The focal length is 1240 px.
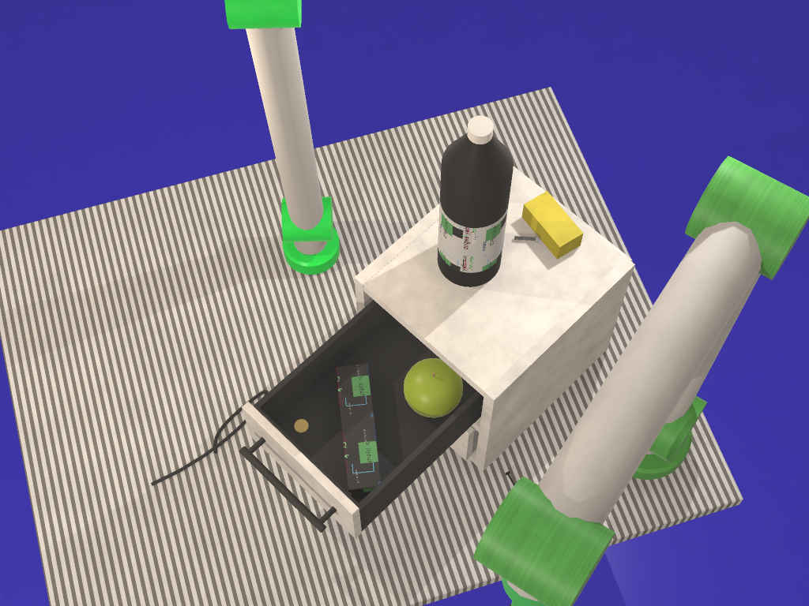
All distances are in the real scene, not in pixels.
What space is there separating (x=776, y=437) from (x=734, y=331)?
0.842 ft

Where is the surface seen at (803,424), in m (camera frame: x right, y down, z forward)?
(0.848, 0.258, 2.627)

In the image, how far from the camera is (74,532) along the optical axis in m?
1.807

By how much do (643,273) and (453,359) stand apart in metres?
1.262

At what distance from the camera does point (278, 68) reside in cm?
142.5

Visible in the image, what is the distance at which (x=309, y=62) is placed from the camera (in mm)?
3085

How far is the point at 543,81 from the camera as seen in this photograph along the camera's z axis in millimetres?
3055

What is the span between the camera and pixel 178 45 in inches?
122.50

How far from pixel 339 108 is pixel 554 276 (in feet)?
4.720

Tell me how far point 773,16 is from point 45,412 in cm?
214.6

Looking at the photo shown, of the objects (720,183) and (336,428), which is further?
(336,428)

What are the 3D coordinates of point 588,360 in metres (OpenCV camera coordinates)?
(0.283, 0.089, 1.898)

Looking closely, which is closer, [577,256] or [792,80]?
[577,256]

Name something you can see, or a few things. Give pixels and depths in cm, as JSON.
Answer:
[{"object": "block", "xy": [552, 225], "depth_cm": 169.7}]

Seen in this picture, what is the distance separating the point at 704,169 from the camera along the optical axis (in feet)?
9.618

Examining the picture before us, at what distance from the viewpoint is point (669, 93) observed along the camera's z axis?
3.036 m

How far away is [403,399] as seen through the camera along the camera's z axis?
1746 millimetres
